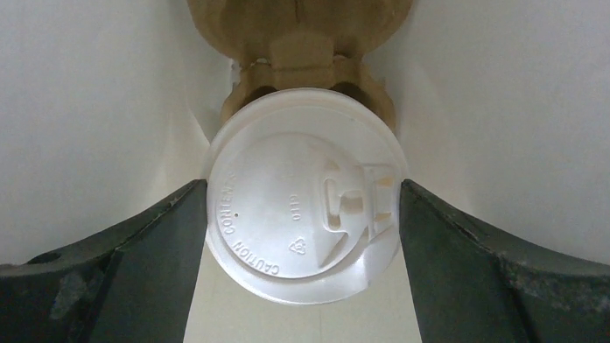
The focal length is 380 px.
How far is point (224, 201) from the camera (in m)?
0.144
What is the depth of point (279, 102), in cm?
14.1
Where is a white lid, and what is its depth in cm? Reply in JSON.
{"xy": [307, 163], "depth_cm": 14.7}
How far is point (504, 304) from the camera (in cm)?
6.7
